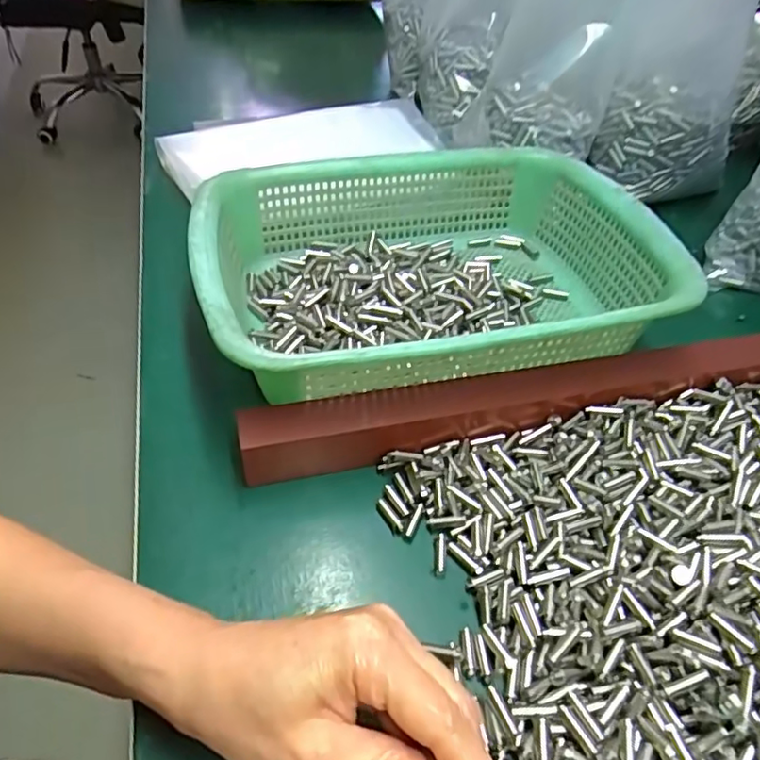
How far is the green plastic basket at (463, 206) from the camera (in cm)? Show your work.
Edges: (196, 299), (673, 231)
Real size ≈ 32.9 cm
Size in pixels = √((673 − 196)² + (299 − 231)²) = 482 px
Focal length ≈ 590 px
Depth = focal length × real size / size in pixels = 590 × 32.9 / 482 = 40.3 cm
